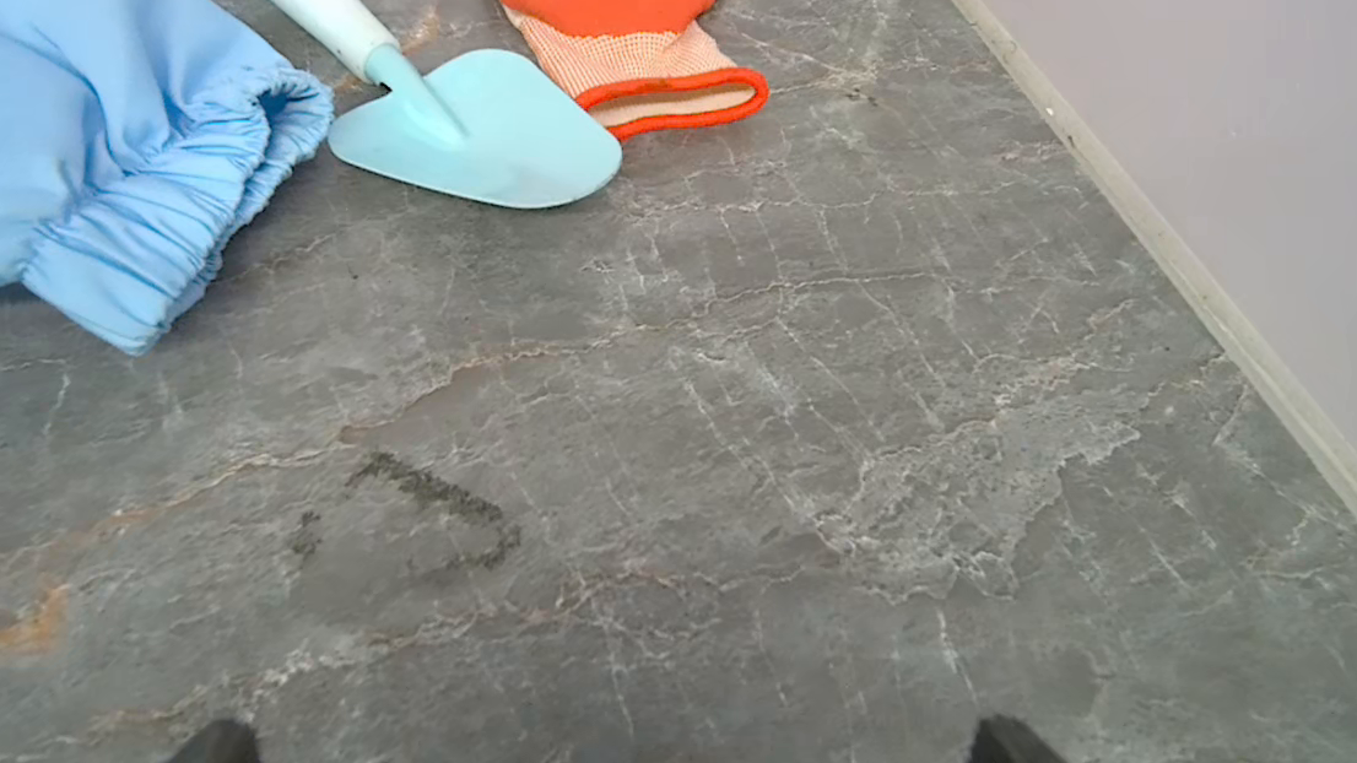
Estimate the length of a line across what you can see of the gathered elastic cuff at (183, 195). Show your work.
Actual span ≈ 8.6 cm
Endpoints: (67, 316), (302, 73)
Apparent span = √((302 − 67)² + (316 − 73)²) = 338 px
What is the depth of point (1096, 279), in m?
0.259
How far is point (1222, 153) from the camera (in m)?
0.293
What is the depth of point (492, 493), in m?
0.190
